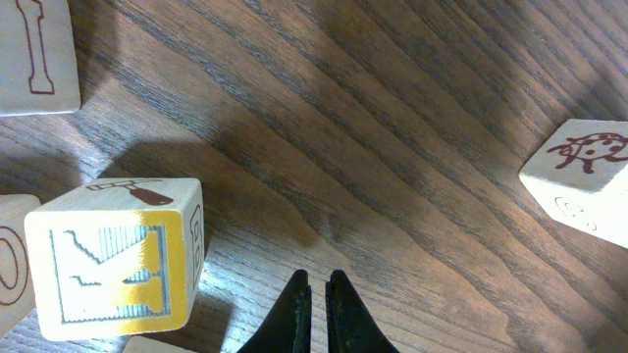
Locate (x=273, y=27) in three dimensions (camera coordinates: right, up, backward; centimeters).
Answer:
(-1.2, 4.3, -9.2)

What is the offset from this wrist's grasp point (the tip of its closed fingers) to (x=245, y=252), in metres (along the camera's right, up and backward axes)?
(-0.022, 0.009, -0.010)

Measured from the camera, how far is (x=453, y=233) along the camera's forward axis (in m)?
0.12

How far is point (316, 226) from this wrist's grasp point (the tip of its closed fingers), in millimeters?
21

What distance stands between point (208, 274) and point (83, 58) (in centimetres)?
7.2

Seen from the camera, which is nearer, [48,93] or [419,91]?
[48,93]

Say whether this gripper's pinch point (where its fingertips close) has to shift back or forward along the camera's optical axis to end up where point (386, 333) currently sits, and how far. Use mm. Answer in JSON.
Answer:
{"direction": "forward", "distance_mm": 29}

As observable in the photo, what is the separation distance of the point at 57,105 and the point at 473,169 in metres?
0.13

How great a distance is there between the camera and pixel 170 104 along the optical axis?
0.09m

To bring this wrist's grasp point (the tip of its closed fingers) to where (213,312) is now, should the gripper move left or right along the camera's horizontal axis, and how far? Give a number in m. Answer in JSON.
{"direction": "left", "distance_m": 0.034}

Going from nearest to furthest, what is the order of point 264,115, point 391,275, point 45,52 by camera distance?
point 45,52
point 264,115
point 391,275

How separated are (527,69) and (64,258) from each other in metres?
0.14

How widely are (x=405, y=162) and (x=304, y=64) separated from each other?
4.7 cm

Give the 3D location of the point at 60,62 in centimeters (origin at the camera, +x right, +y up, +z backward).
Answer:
(-6.2, 2.8, -7.6)

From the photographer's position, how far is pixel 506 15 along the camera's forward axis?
0.10 m

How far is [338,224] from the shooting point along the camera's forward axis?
0.11 meters

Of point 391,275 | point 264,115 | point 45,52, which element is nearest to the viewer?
point 45,52

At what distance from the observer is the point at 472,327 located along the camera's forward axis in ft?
0.43

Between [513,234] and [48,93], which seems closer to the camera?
[48,93]

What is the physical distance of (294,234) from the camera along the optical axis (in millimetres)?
107

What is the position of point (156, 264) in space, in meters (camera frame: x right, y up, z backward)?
(-0.035, -0.019, -0.069)

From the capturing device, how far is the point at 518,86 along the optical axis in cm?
11.2

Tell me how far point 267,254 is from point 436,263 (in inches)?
2.53

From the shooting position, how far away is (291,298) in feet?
0.24

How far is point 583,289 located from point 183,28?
0.19 metres

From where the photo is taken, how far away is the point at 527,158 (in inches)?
4.70

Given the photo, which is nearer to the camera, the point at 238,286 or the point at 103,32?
the point at 103,32
